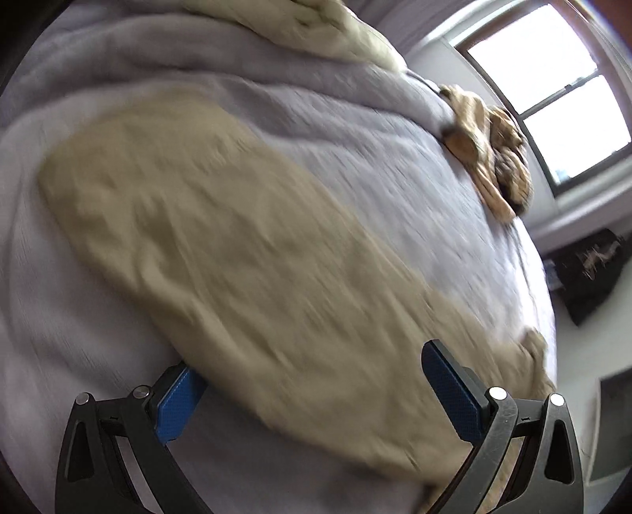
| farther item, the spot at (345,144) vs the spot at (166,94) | The spot at (345,144) |
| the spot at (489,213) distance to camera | 0.560 meters |
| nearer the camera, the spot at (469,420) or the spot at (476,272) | The spot at (469,420) |
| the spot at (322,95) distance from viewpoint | 0.292 meters |
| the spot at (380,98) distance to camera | 0.355 meters |
